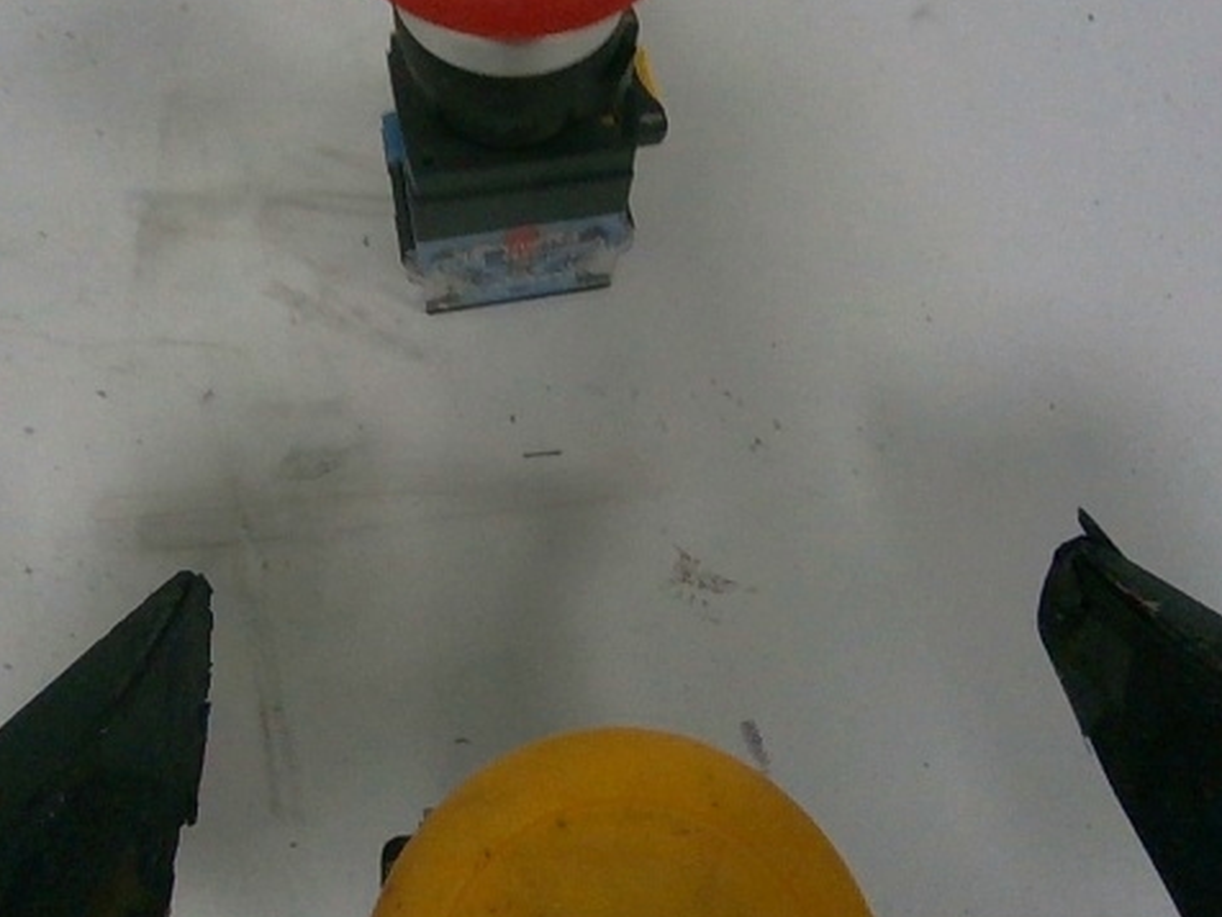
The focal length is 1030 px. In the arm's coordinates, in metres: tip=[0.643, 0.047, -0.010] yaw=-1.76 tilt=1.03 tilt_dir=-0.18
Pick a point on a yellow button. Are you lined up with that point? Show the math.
Yellow button: at (622, 854)
Where the gripper would land if lowered straight down: (561, 681)
Offset right in the picture ≈ 0.001 m
Offset up in the picture ≈ -0.025 m
Picture right, in the arm's axes = (cos(yaw), sin(yaw)) = (cos(-1.76), sin(-1.76)) = (-0.188, -0.982)
Picture up, in the arm's axes = (-sin(yaw), cos(yaw)) = (0.982, -0.188)
Move = offset right × picture right + offset up × picture up = 0.001 × (-0.188, -0.982) + (-0.025) × (0.982, -0.188) = (-0.025, 0.004) m
New position = tip + move = (0.643, 0.047) + (-0.025, 0.004) = (0.618, 0.051) m
Length of the move = √((-0.025)² + 0.004²) = 0.025 m
Lined up (within 0.02 m)? 0.025 ≥ 0.02, so no
